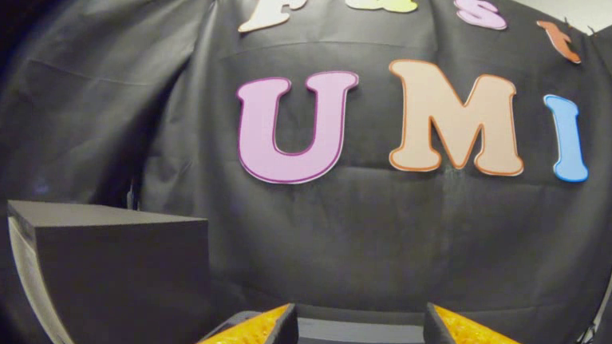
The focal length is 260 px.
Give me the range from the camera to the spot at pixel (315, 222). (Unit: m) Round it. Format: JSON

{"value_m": 0.56}

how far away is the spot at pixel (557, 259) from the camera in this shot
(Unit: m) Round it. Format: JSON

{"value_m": 0.39}

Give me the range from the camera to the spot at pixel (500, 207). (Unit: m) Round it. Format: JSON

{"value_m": 0.46}

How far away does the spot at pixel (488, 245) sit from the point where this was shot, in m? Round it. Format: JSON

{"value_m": 0.45}

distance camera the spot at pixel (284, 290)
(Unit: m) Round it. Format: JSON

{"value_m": 0.56}

